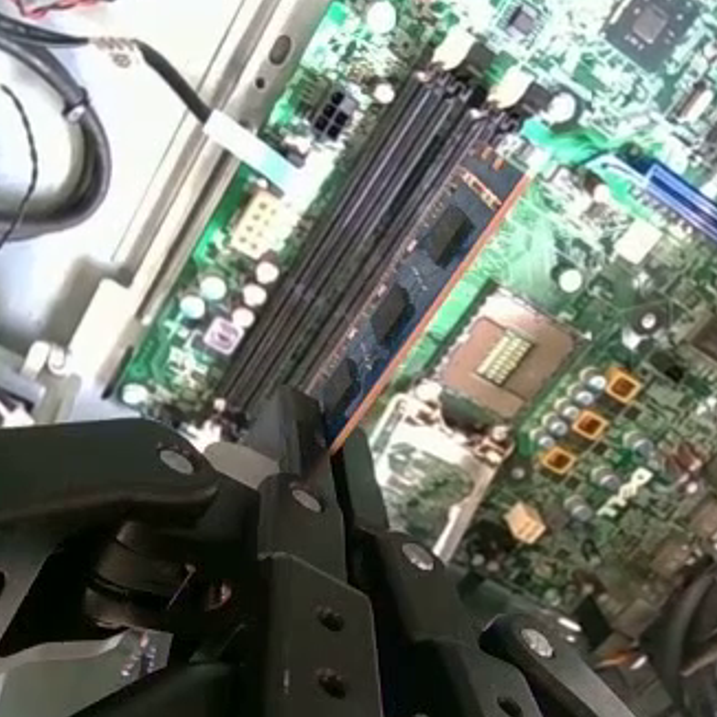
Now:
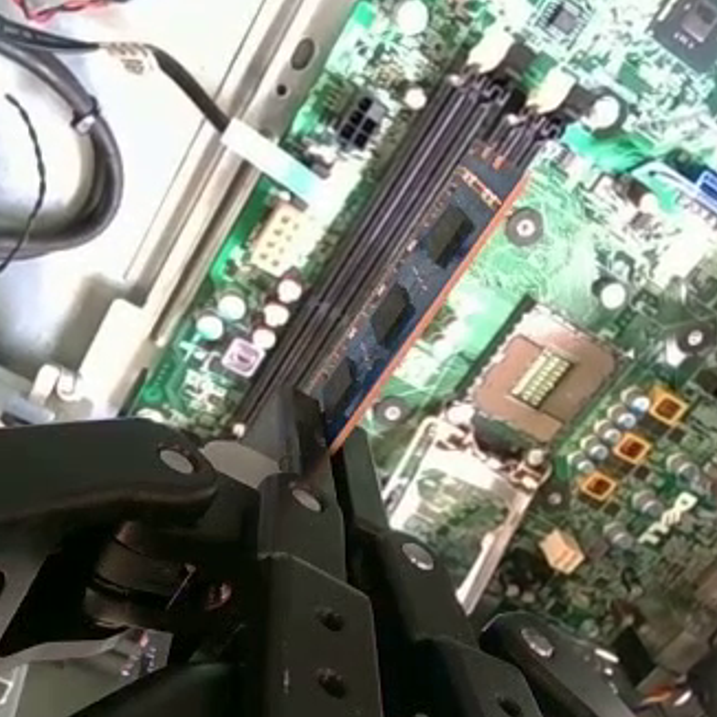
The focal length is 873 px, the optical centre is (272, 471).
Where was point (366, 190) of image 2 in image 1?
[338, 178]
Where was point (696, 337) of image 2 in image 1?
[649, 320]
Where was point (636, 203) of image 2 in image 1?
[591, 193]
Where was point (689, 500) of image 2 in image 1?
[645, 475]
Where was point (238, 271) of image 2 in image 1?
[219, 254]
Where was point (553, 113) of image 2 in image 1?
[511, 108]
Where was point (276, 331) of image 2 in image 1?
[254, 310]
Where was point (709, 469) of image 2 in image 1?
[663, 446]
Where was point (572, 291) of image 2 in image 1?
[533, 275]
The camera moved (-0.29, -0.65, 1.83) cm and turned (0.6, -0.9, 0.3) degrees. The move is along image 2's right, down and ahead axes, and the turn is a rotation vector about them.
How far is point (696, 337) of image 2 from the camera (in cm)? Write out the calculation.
Same point in image 1: (649, 320)
Lens distortion: small
With the camera's turn undone = (649, 320) rotated by (-0.6, 0.9, -0.3) degrees = (664, 326)
Disparity in x = 664 − 696 = -32 px
Pixels from centre = 664 − 272 = 392 px
Depth = (focal length × move right − pixels from centre × move ahead) ÷ disparity = (873 × (-0.29) − 392 × 1.83) ÷ (-32) = (-253.17 − 717.36) ÷ (-32) = -970.53 ÷ (-32) = 30.3 cm
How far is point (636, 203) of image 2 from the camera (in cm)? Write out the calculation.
Same point in image 1: (591, 193)
Lens distortion: small
With the camera's turn undone = (591, 193) rotated by (-0.6, 0.9, -0.3) degrees = (604, 200)
Disparity in x = 604 − 636 = -32 px
Pixels from centre = 604 − 272 = 332 px
Depth = (focal length × move right − pixels from centre × move ahead) ÷ disparity = (873 × (-0.29) − 332 × 1.83) ÷ (-32) = (-253.17 − 607.56) ÷ (-32) = -860.73 ÷ (-32) = 26.9 cm
